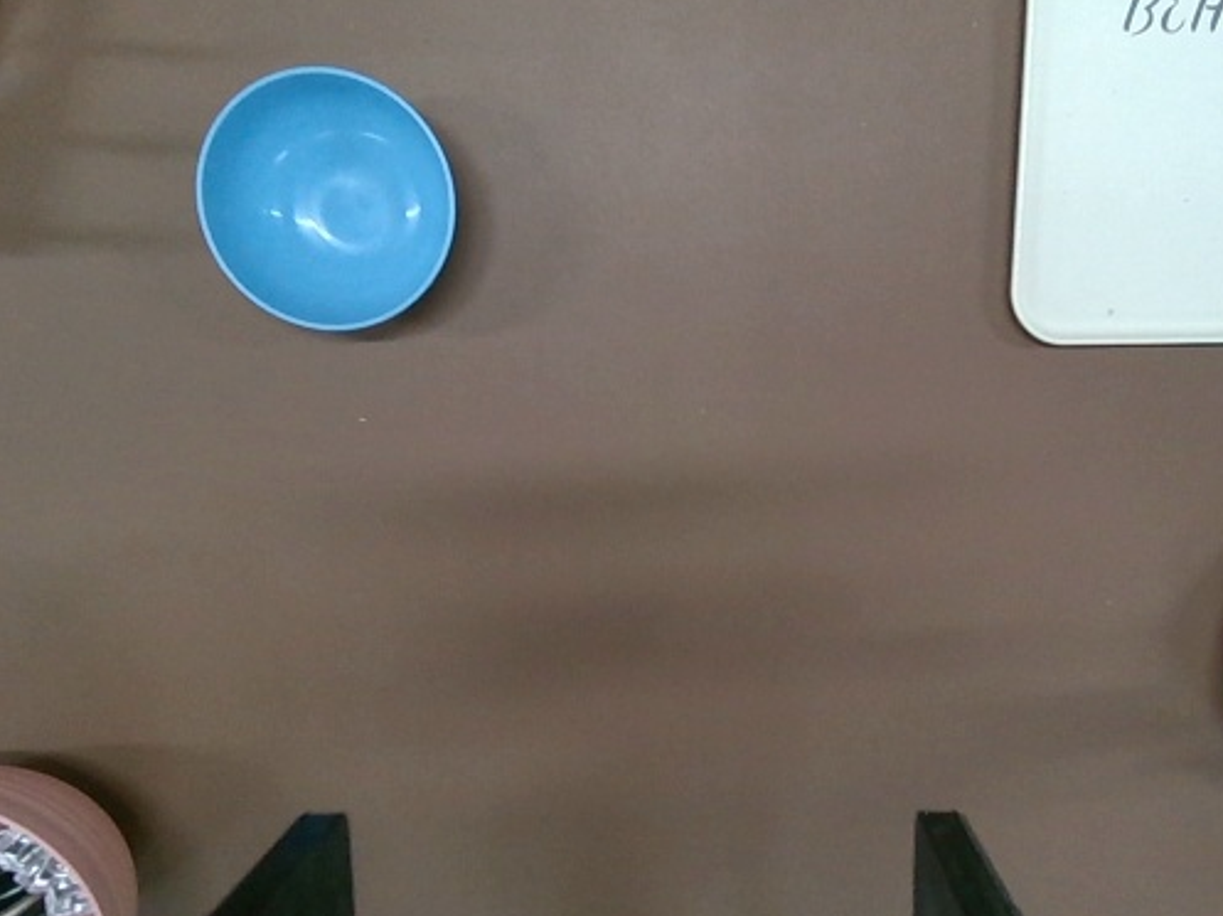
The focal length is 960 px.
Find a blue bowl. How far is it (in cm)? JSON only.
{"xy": [326, 183], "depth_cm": 53.0}
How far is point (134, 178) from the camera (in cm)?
53.7
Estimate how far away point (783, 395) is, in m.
0.58
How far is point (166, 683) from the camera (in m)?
0.60
